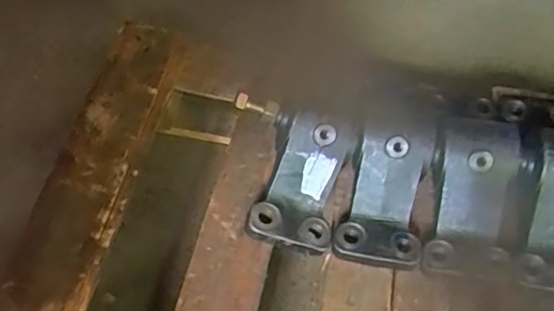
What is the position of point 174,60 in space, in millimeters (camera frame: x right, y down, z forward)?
(-121, -112, 667)

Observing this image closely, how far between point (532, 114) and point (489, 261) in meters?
0.189

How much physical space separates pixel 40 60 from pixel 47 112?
0.095 meters

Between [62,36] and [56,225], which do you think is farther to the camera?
[62,36]

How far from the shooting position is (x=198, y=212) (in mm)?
692

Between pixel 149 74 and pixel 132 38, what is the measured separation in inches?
2.97

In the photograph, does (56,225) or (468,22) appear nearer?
(56,225)

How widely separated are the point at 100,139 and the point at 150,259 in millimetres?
166

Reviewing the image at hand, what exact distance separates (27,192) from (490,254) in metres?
0.541

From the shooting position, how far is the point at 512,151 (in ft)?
1.755

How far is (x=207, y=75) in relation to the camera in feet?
2.161

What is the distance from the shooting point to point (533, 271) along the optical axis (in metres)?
0.528

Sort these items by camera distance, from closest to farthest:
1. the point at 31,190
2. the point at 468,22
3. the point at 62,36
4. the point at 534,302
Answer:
the point at 534,302 → the point at 31,190 → the point at 62,36 → the point at 468,22

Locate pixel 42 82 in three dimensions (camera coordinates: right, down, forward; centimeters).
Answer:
(-31.9, -9.9, 77.5)

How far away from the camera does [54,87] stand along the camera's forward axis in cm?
76.6

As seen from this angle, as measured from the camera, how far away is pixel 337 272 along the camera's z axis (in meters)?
0.539

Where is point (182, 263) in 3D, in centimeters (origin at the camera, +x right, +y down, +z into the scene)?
(-10.9, 12.5, 65.9)

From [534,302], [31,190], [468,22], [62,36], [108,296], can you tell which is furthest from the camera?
[468,22]

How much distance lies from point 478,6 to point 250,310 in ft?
2.809

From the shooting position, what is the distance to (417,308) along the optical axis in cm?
52.4

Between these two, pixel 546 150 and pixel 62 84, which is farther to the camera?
pixel 62 84

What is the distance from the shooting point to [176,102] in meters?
0.745

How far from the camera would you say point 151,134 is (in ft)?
1.952
